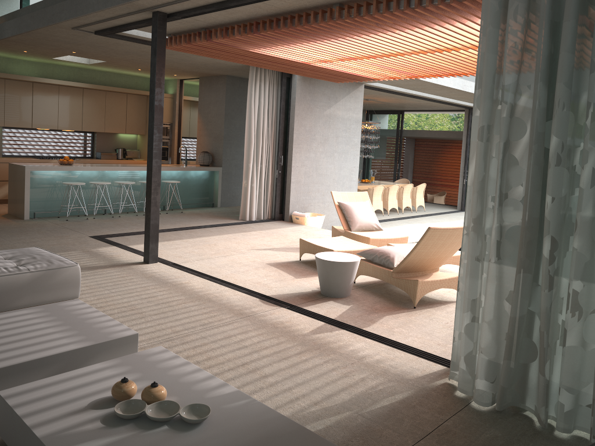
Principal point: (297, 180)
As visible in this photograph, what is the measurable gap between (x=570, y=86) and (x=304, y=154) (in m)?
7.60

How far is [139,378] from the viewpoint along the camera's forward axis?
2.69 m

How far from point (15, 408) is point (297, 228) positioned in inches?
282

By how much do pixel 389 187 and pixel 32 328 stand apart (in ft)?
41.7

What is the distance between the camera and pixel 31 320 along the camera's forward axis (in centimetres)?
342

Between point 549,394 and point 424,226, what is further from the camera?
point 424,226

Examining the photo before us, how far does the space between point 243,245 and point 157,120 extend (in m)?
2.43

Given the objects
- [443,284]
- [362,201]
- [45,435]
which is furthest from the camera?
[362,201]

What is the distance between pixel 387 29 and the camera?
5350 millimetres

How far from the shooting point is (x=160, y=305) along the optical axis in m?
4.62

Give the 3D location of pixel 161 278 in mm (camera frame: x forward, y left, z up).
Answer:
(5511, 1456, -1058)

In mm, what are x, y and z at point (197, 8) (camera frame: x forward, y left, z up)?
(5617, 1096, 1877)

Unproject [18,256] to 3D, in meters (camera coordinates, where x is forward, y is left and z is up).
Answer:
(4.55, 2.47, -0.68)

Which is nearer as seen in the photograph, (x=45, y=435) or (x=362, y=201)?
(x=45, y=435)

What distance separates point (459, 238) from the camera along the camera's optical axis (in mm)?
5193

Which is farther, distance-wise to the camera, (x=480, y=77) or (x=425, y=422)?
(x=480, y=77)

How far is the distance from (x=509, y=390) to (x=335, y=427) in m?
1.09

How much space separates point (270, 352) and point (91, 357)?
124 centimetres

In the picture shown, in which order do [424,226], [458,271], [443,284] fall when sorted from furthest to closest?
[424,226]
[458,271]
[443,284]

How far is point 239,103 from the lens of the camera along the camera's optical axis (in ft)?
38.4

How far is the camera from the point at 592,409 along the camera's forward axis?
2723 mm

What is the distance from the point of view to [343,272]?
5158mm

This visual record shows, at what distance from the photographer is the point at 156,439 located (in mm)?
2162
